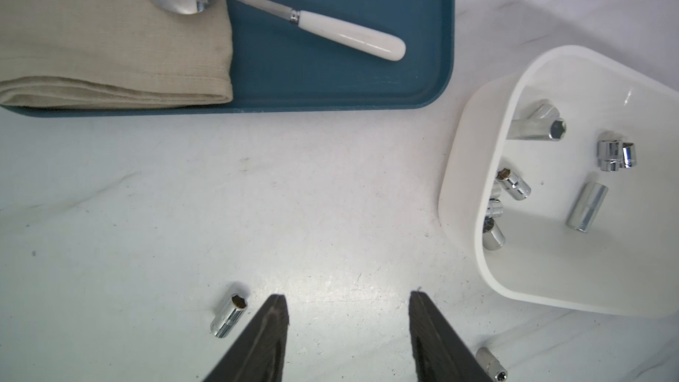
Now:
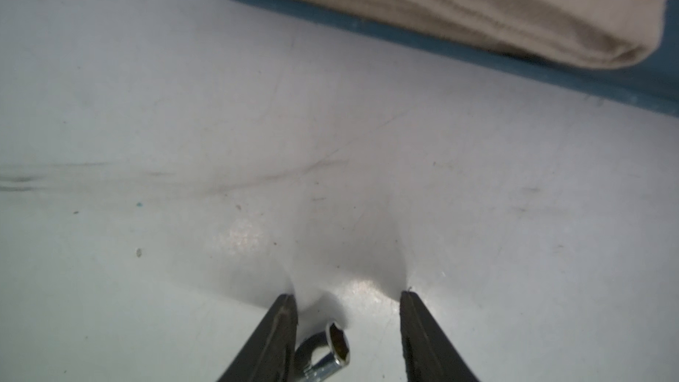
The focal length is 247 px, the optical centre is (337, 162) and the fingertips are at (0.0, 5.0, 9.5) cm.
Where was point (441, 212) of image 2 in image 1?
[202, 183]
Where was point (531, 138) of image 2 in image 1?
[232, 136]
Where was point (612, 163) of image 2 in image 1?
[278, 136]
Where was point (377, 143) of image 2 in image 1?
[153, 159]
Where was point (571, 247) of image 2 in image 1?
[281, 181]
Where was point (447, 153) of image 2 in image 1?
[192, 154]
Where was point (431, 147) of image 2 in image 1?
[182, 153]
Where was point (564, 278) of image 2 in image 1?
[285, 198]
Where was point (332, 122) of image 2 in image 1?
[124, 155]
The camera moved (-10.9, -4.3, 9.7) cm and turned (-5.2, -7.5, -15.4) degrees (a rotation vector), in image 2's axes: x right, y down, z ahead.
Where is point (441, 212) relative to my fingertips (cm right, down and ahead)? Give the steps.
In image 1: (202, 183)
Lens distortion: small
Corrected for the turn = (202, 183) rotated by (5.2, 7.5, 15.4) degrees = (243, 130)
Shift in x = 243 - 441 = -198 px
Pixels from centre = 243 - 337 = -94 px
Depth = (focal length * move right - pixels from centre * move ahead) / shift = (247 * (-10.9) - (-94) * 9.7) / (-198) = (-2692.3 - (-911.8)) / (-198) = -1780.5 / (-198) = 9.0 cm
Right of the camera = (x - centre x) * depth / focal length = (441 - 337) * 9.0 / 247 = 3.8 cm
Down from the camera = (y - centre y) * depth / focal length = (212 - 162) * 9.0 / 247 = 1.8 cm
Offset = (right, down, depth) - fingertips = (3.8, 1.8, 9.0) - (0.0, 5.0, 9.5) = (3.8, -3.2, -0.5) cm
Would the fingertips close on that exact spot? no
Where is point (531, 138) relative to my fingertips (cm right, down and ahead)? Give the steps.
In image 1: (232, 136)
Lens distortion: small
Corrected for the turn = (232, 136) rotated by (5.2, 7.5, 15.4) degrees = (280, 93)
Shift in x = 280 - 531 = -251 px
Pixels from centre = 280 - 337 = -57 px
Depth = (focal length * move right - pixels from centre * move ahead) / shift = (247 * (-10.9) - (-57) * 9.7) / (-251) = (-2692.3 - (-552.9)) / (-251) = -2139.4 / (-251) = 8.5 cm
Right of the camera = (x - centre x) * depth / focal length = (531 - 337) * 8.5 / 247 = 6.7 cm
Down from the camera = (y - centre y) * depth / focal length = (138 - 162) * 8.5 / 247 = -0.8 cm
Offset = (right, down, depth) - fingertips = (6.7, -0.8, 8.5) - (0.0, 5.0, 9.5) = (6.7, -5.8, -1.0) cm
Would the fingertips close on that exact spot? no
